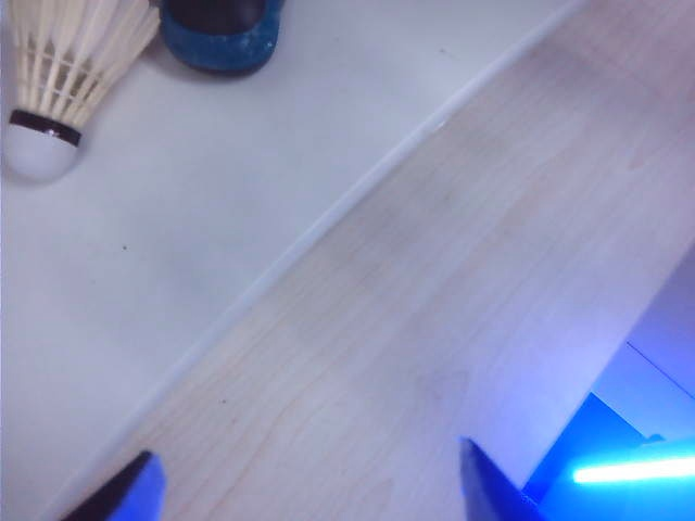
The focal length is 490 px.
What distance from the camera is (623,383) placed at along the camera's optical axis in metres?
0.996

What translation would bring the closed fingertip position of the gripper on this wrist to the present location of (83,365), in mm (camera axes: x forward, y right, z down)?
(100, -98, 3)

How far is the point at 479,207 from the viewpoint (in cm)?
29.7

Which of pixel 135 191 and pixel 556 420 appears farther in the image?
pixel 556 420

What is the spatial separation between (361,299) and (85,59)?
16.8 centimetres

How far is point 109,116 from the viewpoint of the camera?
0.230 meters

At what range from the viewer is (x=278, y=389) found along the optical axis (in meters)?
0.253

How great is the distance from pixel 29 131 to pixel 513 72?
281 millimetres

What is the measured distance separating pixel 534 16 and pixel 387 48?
0.285ft

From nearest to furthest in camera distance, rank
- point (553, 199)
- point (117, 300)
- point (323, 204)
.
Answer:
1. point (117, 300)
2. point (323, 204)
3. point (553, 199)

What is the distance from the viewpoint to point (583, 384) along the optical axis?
0.878 feet

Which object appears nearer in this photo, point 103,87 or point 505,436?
point 103,87

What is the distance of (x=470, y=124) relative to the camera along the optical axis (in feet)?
1.035

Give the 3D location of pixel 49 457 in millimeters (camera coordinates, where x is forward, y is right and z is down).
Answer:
(183, -114, 73)

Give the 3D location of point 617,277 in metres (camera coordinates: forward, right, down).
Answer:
(0.290, 0.153, 0.009)

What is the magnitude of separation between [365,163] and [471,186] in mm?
94

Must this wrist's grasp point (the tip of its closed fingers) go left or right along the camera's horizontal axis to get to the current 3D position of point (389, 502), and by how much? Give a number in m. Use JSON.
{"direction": "right", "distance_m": 0.025}

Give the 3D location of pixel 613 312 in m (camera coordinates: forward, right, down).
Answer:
(0.283, 0.146, 0.029)

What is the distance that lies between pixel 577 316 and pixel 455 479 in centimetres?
11.3

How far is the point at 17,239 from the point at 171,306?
0.071 m

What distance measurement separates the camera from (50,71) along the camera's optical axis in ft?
0.632

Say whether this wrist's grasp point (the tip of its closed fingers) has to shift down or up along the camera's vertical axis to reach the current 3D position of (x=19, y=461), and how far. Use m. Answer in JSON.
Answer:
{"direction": "down", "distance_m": 0.036}

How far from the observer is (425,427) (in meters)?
0.254

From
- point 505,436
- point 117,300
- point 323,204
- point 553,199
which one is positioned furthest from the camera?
point 553,199

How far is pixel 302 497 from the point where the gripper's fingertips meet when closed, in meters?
0.163

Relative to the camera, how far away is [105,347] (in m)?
0.197

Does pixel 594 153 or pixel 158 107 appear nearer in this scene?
pixel 158 107
